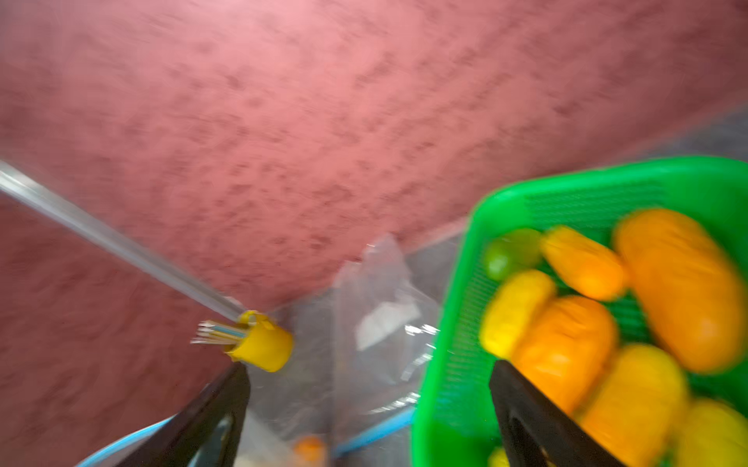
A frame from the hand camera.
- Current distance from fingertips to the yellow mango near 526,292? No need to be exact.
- 0.30 m
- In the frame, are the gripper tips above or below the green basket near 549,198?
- below
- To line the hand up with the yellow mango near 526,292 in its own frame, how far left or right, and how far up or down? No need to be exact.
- right: 0.19 m, down: 0.12 m
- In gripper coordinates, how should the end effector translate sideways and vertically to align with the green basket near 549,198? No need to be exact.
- right: 0.25 m, down: 0.04 m
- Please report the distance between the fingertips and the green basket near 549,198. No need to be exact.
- 0.37 m
